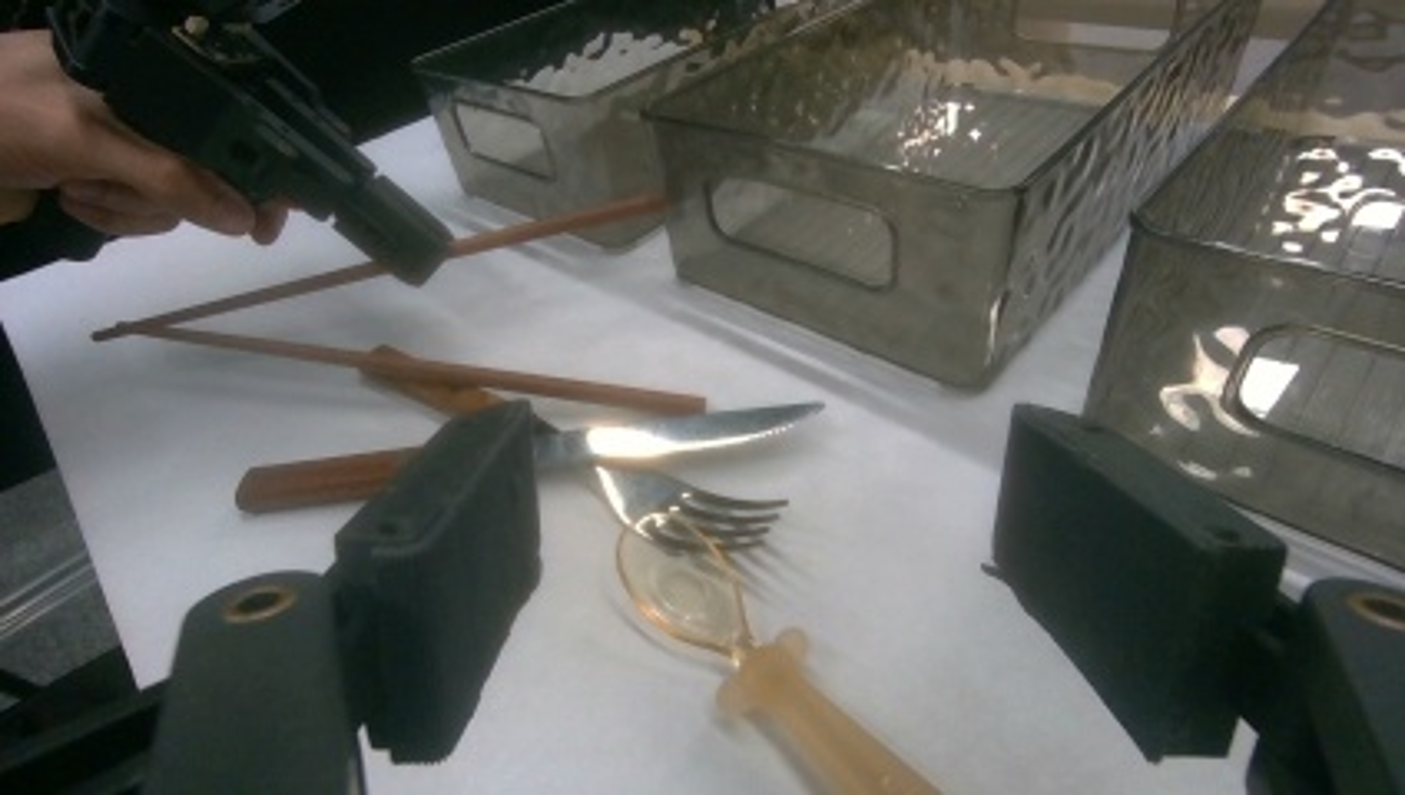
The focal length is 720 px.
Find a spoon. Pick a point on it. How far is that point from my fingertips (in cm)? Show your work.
Where the fingertips would meet: at (758, 439), depth ≈ 11.2 cm
Spoon: at (680, 584), depth ≈ 20.8 cm
Forward = object depth - fingertip depth = 20.8 - 11.2 = 9.6 cm
Right of the fingertips ≈ -1.5 cm
Down from the fingertips ≈ 4.8 cm
Distance = sqrt(forward^2 + right^2 + down^2) = sqrt(9.6^2 + (-1.5)^2 + 4.8^2) = 10.8 cm
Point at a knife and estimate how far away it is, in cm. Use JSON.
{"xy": [319, 481], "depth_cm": 24.6}
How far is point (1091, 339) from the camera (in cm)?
26.2
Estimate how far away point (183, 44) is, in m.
0.234
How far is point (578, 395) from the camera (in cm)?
26.3
